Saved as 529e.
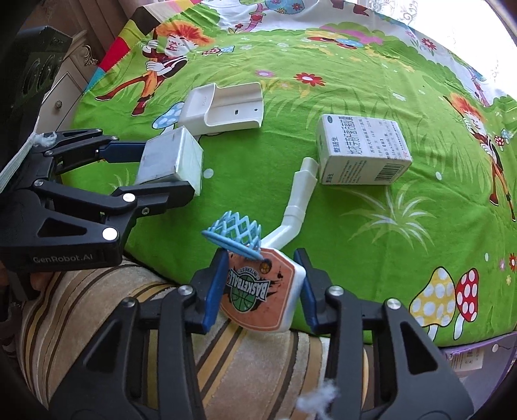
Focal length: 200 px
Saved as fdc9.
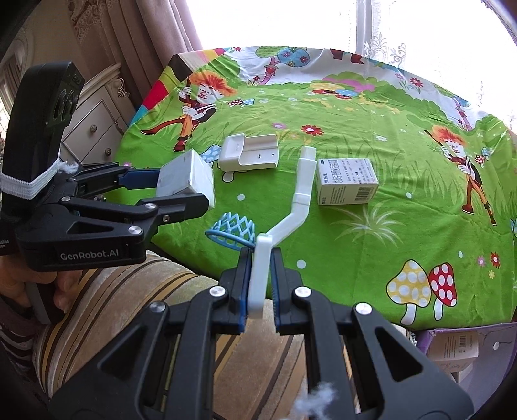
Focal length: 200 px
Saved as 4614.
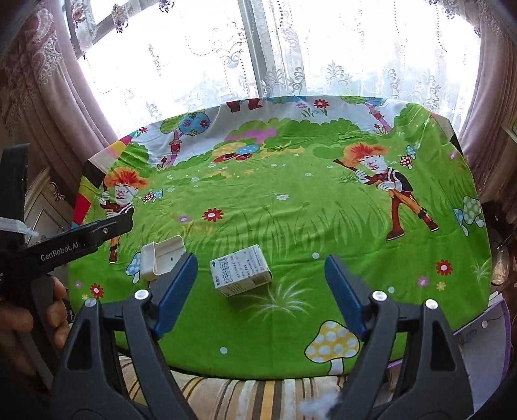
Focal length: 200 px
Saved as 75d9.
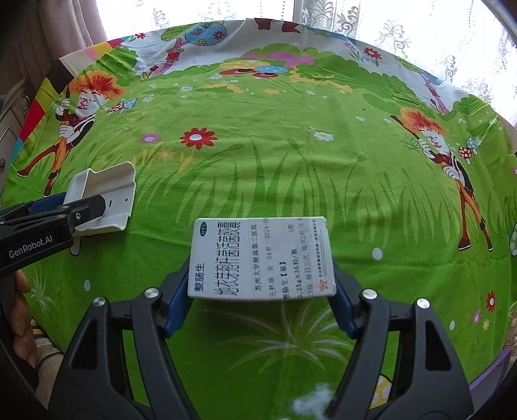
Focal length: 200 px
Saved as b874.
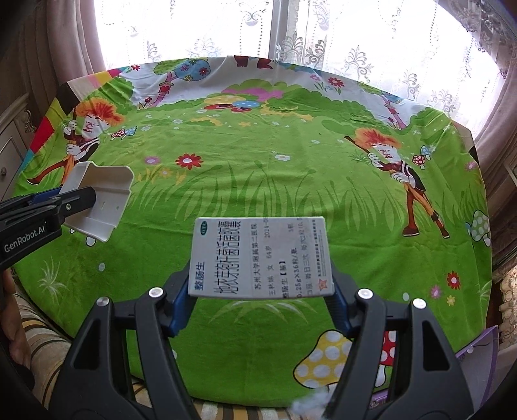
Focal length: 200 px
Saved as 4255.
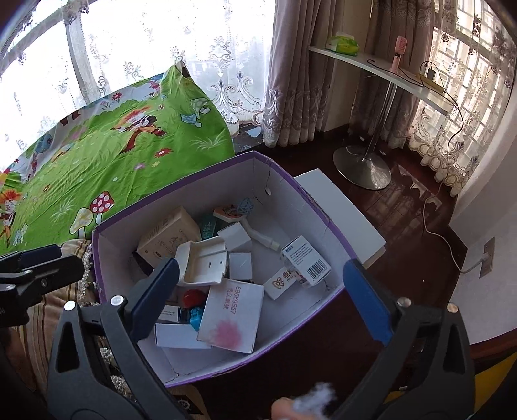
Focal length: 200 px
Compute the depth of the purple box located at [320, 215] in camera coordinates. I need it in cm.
About 24.7 centimetres.

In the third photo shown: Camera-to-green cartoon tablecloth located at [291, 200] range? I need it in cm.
About 33.8 centimetres.

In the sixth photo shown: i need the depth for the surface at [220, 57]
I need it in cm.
About 72.4 centimetres.

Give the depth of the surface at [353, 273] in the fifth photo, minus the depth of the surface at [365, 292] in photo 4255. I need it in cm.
9.0 centimetres.

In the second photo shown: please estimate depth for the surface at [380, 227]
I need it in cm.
About 20.4 centimetres.

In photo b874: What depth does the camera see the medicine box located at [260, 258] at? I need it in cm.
About 8.6 centimetres.

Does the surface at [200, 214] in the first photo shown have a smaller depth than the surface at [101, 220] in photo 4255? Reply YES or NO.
YES.

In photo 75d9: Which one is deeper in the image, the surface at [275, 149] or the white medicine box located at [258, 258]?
The surface at [275, 149].

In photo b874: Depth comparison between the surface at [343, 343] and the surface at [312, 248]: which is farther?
The surface at [343, 343].

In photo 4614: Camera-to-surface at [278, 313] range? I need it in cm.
About 21.8 centimetres.

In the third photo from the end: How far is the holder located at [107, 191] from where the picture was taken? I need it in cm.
About 14.7 centimetres.

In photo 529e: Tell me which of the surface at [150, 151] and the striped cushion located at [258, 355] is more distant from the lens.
The surface at [150, 151].

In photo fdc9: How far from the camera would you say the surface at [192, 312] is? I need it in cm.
About 6.4 centimetres.

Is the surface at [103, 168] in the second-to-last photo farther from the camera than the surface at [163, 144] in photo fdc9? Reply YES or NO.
NO.

